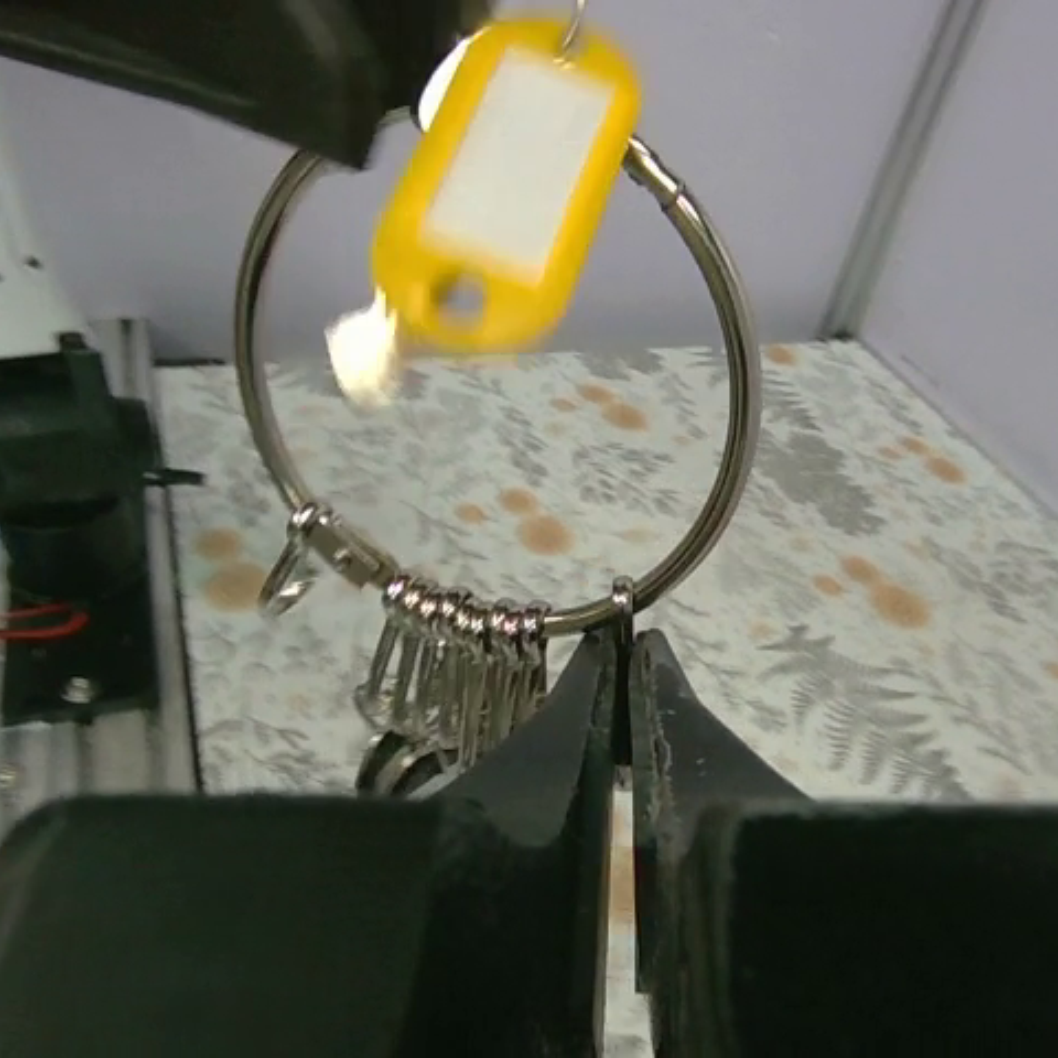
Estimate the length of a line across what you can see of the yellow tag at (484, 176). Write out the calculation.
Real span: about 2.3 cm
Edges: (418, 150), (598, 222)
Apparent span = sqrt((598 - 418)^2 + (222 - 150)^2) = 194 px
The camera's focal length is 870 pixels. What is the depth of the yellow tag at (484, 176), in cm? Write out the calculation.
Distance from the camera = focal length * real span / apparent span = 870 * 2.3 / 194 = 10.3 cm
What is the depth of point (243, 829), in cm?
3.4
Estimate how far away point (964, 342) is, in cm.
87.9
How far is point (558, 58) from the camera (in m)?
0.10
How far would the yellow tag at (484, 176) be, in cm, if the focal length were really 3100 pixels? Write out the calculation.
Distance from the camera = focal length * real span / apparent span = 3100 * 2.3 / 194 = 36.8 cm
